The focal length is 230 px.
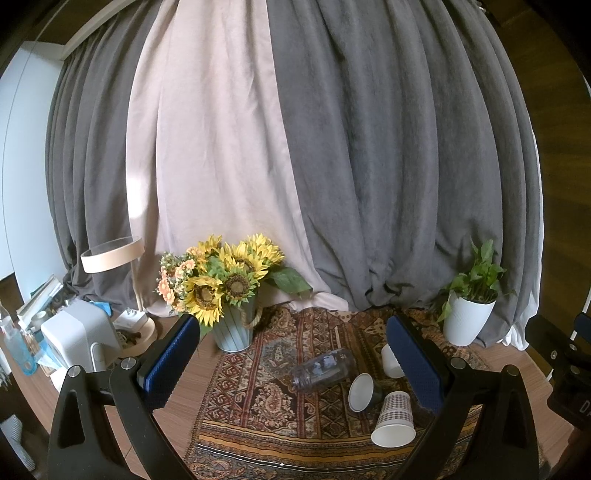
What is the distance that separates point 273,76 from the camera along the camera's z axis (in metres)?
0.467

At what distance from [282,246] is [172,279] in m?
0.270

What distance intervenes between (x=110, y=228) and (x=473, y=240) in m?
1.087

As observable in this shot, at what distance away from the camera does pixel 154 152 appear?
19.84 inches

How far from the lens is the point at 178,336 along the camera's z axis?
8.4 cm

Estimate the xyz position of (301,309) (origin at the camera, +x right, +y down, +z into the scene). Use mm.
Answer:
(29, 176, 666)

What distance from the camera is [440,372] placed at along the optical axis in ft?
0.193

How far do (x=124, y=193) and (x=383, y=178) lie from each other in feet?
2.486

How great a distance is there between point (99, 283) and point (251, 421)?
72.4 centimetres

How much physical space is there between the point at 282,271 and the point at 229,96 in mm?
450

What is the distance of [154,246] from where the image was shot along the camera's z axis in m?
0.634

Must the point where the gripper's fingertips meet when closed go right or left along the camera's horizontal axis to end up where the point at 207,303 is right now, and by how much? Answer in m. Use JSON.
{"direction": "left", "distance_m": 0.156}

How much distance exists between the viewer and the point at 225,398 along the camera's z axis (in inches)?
14.58

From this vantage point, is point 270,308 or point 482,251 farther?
point 270,308

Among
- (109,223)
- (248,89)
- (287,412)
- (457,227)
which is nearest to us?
(287,412)

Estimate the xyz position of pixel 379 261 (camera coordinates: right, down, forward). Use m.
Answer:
(0.221, 0.027, 0.549)

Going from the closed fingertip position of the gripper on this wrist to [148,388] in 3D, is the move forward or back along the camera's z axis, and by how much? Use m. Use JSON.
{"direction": "back", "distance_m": 0.075}

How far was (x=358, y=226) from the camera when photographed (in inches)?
19.59

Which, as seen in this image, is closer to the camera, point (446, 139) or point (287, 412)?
point (287, 412)

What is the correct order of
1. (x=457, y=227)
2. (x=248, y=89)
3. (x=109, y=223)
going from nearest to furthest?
(x=248, y=89) < (x=457, y=227) < (x=109, y=223)

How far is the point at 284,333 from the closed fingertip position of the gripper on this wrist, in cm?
49.5

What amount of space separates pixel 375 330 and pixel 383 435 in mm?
347

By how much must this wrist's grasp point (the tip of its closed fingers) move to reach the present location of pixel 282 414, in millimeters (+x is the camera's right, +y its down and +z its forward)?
(-18, 269, 212)

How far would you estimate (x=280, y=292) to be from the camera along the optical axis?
0.614 meters

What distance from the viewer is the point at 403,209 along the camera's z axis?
1.600ft

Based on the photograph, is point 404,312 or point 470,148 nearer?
point 470,148

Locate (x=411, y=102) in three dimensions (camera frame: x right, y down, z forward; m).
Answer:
(0.267, -0.332, 0.377)
